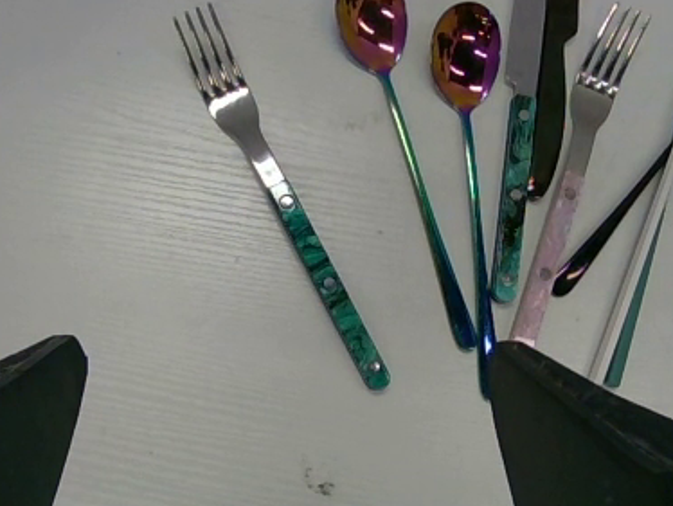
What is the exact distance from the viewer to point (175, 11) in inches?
14.69

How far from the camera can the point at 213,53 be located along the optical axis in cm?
37.0

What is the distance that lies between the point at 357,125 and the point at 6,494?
291 mm

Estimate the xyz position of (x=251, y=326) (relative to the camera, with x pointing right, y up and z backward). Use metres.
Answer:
(-0.042, -0.036, -0.343)

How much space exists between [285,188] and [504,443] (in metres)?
0.23

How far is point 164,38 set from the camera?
0.37 meters

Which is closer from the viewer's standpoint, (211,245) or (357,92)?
(211,245)

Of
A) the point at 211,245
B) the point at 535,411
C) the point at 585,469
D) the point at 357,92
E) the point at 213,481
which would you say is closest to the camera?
the point at 585,469

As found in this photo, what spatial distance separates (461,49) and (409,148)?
0.06 meters

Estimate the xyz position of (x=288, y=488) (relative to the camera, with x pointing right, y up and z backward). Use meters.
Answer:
(-0.023, -0.112, -0.329)

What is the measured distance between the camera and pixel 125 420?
0.33 meters

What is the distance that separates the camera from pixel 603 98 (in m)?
0.40

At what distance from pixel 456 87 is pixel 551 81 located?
5.9cm

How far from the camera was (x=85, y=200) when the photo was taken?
345mm

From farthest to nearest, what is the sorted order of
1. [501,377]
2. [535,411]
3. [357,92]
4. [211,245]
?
1. [357,92]
2. [211,245]
3. [501,377]
4. [535,411]

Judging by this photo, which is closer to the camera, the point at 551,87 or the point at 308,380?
the point at 308,380

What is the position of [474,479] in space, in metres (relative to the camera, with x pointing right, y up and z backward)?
(0.067, -0.111, -0.342)

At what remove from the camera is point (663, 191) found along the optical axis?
38.0 cm

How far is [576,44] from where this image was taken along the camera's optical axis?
0.40 metres

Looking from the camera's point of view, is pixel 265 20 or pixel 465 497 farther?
pixel 265 20

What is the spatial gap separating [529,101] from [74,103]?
23.9 cm

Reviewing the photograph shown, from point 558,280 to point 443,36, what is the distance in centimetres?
13.9

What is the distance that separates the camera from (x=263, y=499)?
12.86 inches
